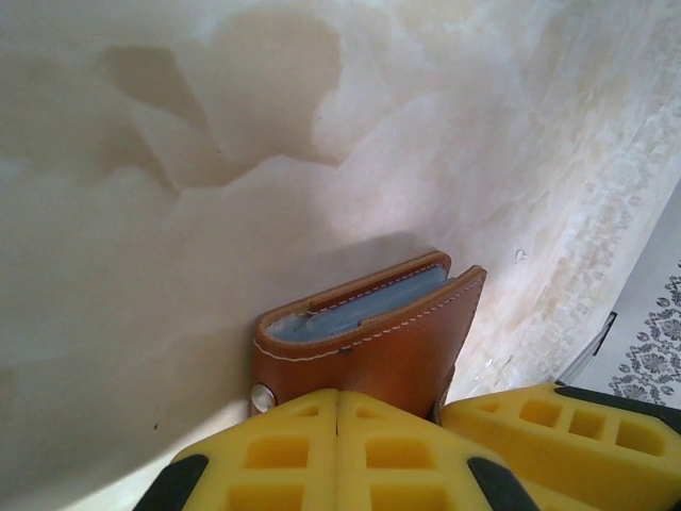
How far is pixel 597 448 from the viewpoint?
0.345 feet

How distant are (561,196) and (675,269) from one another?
47.2cm

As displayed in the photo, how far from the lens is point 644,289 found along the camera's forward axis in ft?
1.834

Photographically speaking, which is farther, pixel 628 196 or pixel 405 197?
pixel 628 196

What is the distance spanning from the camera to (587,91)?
6.47 inches

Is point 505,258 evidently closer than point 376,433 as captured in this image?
No

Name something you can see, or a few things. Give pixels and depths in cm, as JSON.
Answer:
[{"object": "small metal stud", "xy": [261, 399], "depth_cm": 9.0}]

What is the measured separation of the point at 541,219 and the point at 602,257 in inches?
7.62

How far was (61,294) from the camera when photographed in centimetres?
5.8

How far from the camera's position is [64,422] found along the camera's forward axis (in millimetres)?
67

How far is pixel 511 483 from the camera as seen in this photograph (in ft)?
0.186

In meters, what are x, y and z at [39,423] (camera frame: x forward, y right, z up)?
(0.064, -0.046, -0.025)

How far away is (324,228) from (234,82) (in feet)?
0.120

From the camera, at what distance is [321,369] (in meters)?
0.086

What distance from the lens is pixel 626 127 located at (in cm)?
22.6

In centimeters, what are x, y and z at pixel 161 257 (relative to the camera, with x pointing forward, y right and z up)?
(6.7, -2.8, 0.0)

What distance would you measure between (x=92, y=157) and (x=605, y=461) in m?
0.129

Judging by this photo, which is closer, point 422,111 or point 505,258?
point 422,111
